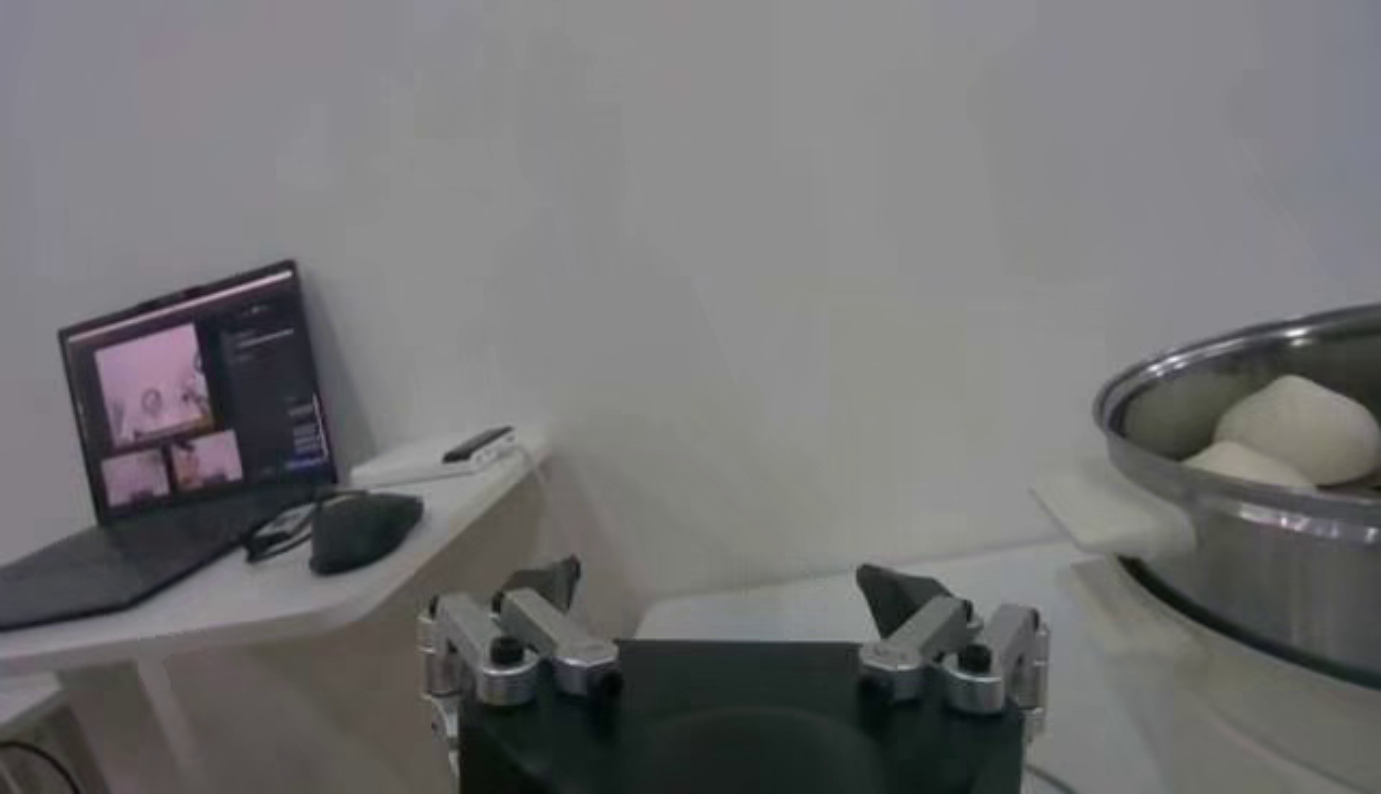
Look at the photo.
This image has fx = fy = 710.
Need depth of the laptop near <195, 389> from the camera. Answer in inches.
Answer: The depth is 31.7 inches.
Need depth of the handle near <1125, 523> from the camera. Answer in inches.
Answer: The depth is 12.2 inches.
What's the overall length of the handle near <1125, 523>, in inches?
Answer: Roughly 2.7 inches at its longest.
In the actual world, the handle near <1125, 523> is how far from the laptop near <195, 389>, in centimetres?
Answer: Close to 91.0 centimetres.
